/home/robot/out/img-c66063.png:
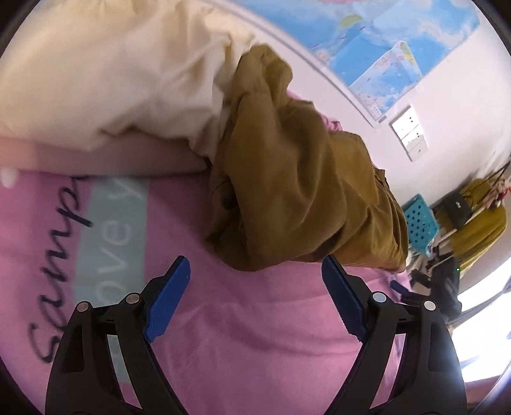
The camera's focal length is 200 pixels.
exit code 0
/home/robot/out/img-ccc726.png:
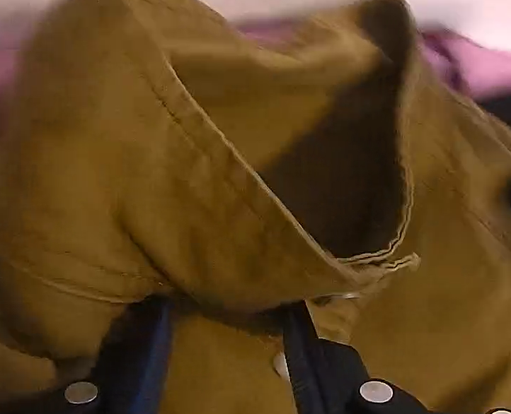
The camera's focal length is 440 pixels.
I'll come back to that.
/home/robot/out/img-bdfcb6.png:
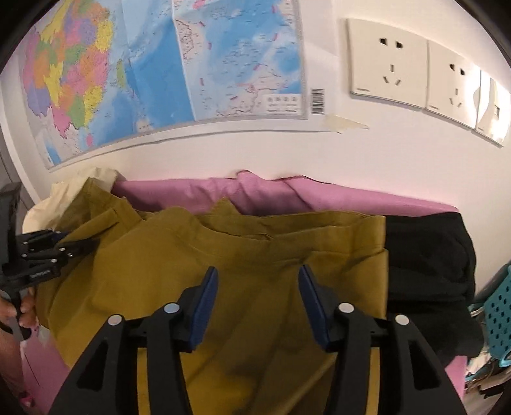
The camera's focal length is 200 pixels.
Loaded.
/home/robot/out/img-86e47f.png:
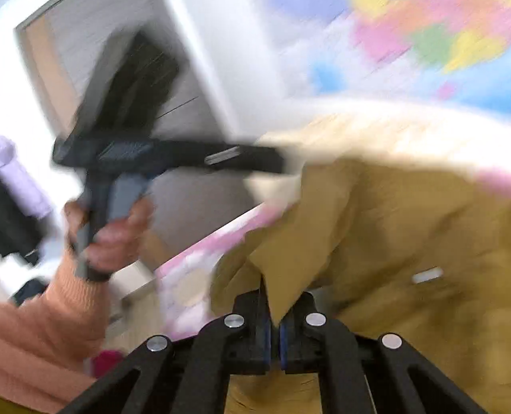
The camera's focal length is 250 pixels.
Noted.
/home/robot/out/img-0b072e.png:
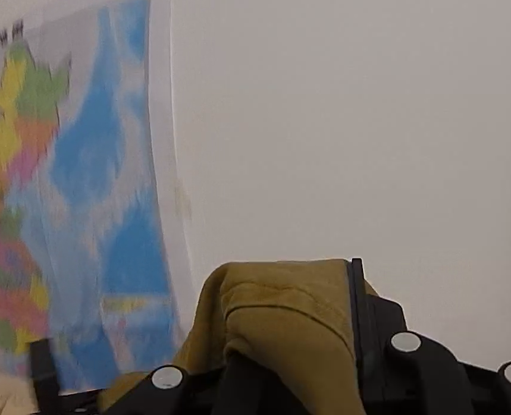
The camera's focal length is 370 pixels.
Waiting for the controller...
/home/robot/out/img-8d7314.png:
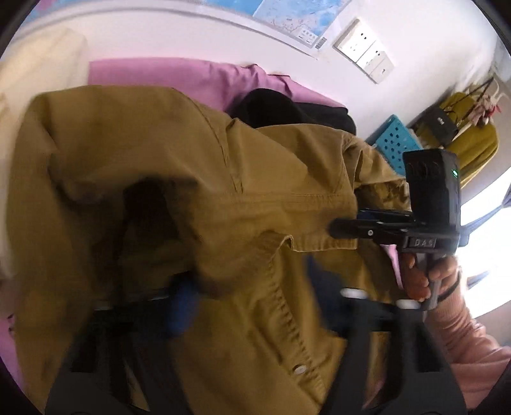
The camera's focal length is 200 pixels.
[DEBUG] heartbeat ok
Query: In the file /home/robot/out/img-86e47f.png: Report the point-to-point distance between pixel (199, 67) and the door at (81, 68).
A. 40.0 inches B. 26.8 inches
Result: B
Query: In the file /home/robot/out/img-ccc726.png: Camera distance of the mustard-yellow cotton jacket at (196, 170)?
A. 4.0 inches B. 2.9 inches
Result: A
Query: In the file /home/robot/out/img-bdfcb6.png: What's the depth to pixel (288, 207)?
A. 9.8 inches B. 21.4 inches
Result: A
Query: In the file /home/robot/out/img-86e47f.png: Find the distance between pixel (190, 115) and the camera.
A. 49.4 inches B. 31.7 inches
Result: A
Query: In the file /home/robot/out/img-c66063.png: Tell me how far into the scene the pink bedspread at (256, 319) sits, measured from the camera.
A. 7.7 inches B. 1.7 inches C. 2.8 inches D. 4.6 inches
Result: D
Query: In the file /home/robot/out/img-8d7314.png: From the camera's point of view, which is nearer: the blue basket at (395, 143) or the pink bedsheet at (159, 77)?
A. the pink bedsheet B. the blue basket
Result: A
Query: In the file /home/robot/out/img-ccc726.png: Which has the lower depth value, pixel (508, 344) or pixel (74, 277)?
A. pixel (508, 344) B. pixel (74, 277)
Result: B
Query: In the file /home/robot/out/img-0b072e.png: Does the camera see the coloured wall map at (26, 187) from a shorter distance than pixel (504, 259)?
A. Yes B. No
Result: B
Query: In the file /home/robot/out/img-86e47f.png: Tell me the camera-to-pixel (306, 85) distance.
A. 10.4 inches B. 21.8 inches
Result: B
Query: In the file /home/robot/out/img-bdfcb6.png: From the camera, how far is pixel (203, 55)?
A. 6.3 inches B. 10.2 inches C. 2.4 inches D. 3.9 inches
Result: A
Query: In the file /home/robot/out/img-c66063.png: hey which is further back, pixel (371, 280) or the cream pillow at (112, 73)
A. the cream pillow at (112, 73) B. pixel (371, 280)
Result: B
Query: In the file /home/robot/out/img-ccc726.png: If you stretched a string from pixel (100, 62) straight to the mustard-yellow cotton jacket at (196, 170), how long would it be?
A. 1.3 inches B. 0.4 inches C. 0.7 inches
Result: A
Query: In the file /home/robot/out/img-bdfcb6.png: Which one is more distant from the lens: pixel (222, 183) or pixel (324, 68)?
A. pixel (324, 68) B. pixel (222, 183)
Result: B
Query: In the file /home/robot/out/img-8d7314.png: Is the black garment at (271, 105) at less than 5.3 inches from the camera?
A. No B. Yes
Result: A
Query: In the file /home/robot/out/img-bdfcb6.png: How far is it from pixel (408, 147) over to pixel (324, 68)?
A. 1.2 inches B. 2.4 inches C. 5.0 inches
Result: C
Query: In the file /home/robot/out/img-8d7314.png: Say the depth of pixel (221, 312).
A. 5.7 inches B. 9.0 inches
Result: A
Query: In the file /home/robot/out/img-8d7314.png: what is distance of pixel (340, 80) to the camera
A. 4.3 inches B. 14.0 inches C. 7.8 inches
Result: B
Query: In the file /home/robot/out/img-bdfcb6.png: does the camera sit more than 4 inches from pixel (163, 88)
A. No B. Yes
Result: B
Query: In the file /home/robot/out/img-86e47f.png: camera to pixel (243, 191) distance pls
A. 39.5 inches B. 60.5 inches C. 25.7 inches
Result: B
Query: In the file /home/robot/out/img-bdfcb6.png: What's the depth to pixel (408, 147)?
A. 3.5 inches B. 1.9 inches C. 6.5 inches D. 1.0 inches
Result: C
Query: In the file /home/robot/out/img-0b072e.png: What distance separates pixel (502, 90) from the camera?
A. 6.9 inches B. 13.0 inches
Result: B
